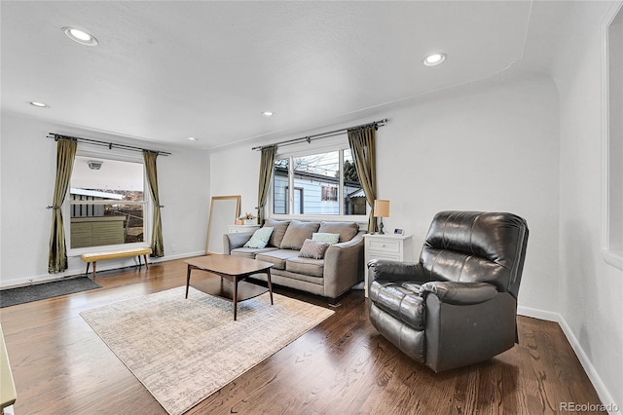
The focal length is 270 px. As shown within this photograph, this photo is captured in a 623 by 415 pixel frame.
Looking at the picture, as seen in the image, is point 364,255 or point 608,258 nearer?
point 608,258

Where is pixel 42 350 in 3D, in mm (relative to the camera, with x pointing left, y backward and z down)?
(2193, -2166, 1162)

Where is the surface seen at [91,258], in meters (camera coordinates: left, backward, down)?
(3.59, -4.33, 0.83)

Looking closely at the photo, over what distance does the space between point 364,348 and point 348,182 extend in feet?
8.67

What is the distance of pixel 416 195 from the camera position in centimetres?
353

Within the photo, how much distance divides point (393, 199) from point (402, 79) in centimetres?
155

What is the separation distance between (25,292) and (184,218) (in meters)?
2.83

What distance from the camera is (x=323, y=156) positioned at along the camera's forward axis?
4.68m

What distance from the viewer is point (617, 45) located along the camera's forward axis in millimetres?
1517

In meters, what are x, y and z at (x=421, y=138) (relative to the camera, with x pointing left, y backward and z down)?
(-1.44, -3.49, -0.90)

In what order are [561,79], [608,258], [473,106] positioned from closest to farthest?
[608,258] < [561,79] < [473,106]

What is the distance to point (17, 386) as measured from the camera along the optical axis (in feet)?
5.67

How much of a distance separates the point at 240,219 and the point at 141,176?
2.31 m

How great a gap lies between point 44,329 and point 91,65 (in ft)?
8.30

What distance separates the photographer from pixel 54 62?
95.7 inches

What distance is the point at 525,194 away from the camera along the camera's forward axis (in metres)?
2.80

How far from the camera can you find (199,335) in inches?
94.4

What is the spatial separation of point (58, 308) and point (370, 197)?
405 centimetres

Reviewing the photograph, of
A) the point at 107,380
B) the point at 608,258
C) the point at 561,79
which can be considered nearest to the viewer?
the point at 608,258

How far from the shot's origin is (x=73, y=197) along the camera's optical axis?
181 inches

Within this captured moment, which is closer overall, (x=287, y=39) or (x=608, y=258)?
(x=608, y=258)

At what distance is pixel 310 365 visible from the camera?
6.42 ft

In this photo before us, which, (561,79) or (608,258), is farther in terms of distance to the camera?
(561,79)
